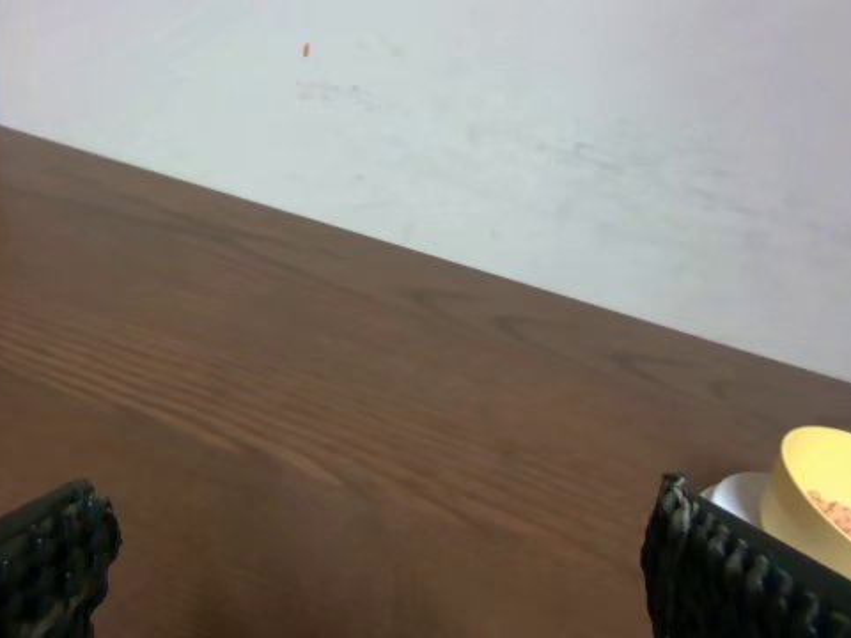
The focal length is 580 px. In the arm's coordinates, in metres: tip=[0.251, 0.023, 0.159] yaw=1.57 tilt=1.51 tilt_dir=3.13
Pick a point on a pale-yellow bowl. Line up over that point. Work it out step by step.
Pale-yellow bowl: pixel (832, 461)
Going straight down, the gripper lands: below the picture
Error right in the picture ≈ 0.292 m
Error up in the picture ≈ 0.184 m
Picture right, in the arm's axes = (cos(yaw), sin(yaw)) = (cos(1.57), sin(1.57)) = (0.001, 1.000)
Picture up, in the arm's axes = (-sin(yaw), cos(yaw)) = (-1.000, 0.001)
Move = error right × picture right + error up × picture up = 0.292 × (0.001, 1.000) + 0.184 × (-1.000, 0.001) = (-0.184, 0.292) m
Goal = tip + move = (0.251, 0.023) + (-0.184, 0.292) = (0.067, 0.315) m
Length of the move = √((-0.184)² + 0.292²) = 0.345 m
Lined up before the move (within 0.02 m)? 0.345 ≥ 0.02, so no
